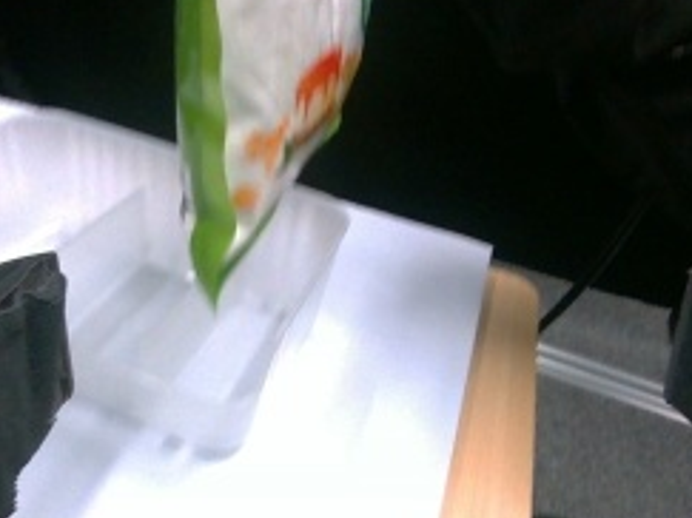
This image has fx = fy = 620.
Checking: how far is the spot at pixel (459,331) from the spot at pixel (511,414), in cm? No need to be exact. The distance is about 6 centimeters.
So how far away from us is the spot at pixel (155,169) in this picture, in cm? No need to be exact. 40 centimeters from the camera.
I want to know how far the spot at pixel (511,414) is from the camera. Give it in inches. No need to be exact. Roughly 16 inches.
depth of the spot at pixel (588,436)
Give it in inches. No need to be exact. I'd estimate 49 inches.
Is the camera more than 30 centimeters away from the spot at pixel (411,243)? Yes
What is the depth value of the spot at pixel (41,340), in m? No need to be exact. The spot at pixel (41,340) sits about 0.08 meters away.
